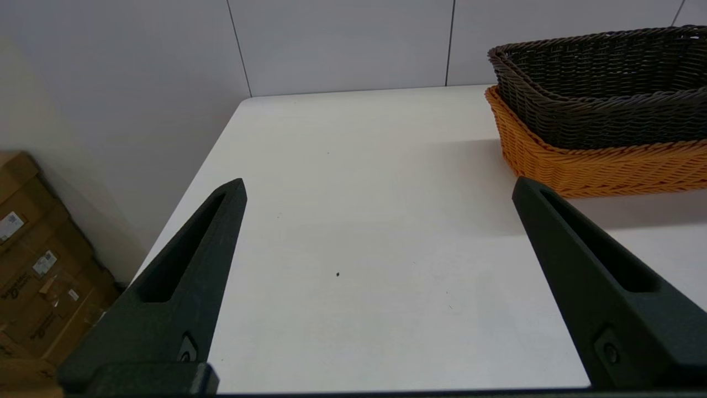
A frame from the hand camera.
<question>How far is the dark basket near (602, 88) from where the picture was taken? I need it in metres. Number only.</question>
<answer>0.507</answer>
<question>how far apart pixel (190, 270) and pixel (319, 143)
I need it in metres. Number only.</question>
<answer>0.490</answer>
<question>Which of pixel (407, 185) and pixel (319, 143) is the camera farther from?</question>
<answer>pixel (319, 143)</answer>
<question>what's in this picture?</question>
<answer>a mostly bare white table with two stacked baskets on the right, brown cardboard boxes off to the left, and two dark gripper fingers in the foreground.</answer>
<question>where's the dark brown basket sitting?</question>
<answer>in the orange-tan basket</answer>
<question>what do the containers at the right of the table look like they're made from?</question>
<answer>they seem to be made of woven wicker or a similar woven material.</answer>
<question>need distance the dark basket near (602, 88) to pixel (43, 25)
I need it in metres. Number only.</question>
<answer>0.887</answer>
